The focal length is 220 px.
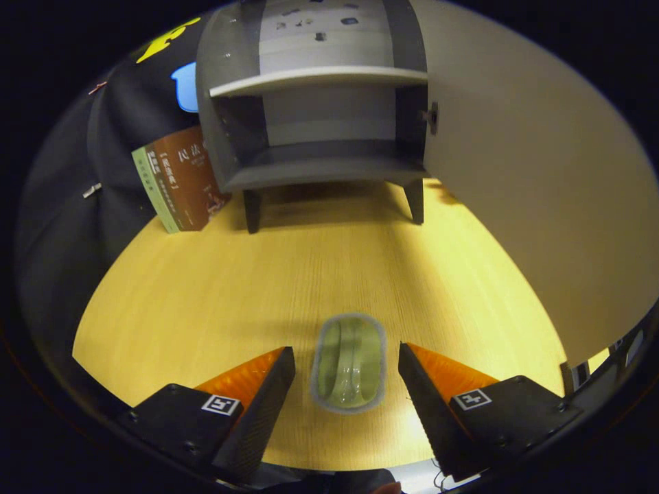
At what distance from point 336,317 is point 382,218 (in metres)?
0.234

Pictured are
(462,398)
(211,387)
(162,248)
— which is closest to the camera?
(462,398)

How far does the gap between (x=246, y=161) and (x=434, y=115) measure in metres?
0.348

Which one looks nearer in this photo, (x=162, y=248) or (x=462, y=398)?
(x=462, y=398)

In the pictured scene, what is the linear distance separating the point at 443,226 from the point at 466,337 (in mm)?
240

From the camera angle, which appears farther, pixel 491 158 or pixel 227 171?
pixel 227 171

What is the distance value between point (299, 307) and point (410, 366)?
0.616 feet

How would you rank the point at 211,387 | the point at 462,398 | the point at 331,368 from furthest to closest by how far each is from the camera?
1. the point at 331,368
2. the point at 211,387
3. the point at 462,398

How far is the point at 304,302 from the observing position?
0.281 meters

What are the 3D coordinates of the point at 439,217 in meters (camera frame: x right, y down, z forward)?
(0.215, -0.070, 0.402)

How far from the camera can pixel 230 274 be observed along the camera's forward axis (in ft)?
1.092

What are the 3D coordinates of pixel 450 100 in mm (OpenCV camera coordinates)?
(135, -199, 178)

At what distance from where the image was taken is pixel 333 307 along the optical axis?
0.890ft

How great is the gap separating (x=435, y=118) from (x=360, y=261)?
0.265 meters

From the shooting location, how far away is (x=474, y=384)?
0.071 metres

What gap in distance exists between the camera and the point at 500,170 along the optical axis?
0.132 meters

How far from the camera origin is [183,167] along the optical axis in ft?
1.178

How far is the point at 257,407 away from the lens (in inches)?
2.75

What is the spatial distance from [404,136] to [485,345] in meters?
0.461

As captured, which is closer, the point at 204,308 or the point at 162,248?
the point at 204,308

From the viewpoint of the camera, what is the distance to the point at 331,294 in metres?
0.287

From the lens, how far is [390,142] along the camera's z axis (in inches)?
18.00

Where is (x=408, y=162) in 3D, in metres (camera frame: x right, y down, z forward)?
(0.130, -0.164, 0.338)
